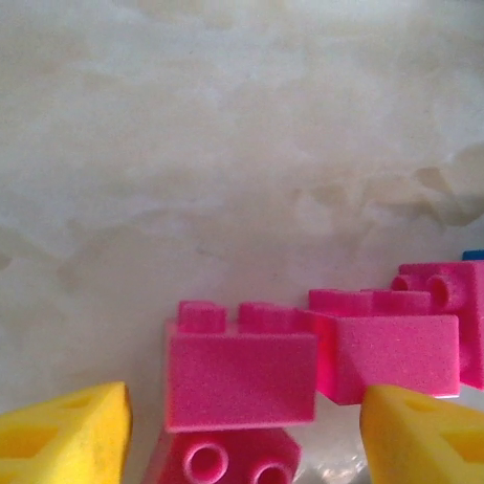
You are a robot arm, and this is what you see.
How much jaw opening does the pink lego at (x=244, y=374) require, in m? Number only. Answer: 0.030
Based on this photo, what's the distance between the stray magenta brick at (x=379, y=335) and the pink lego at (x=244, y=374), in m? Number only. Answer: 0.033
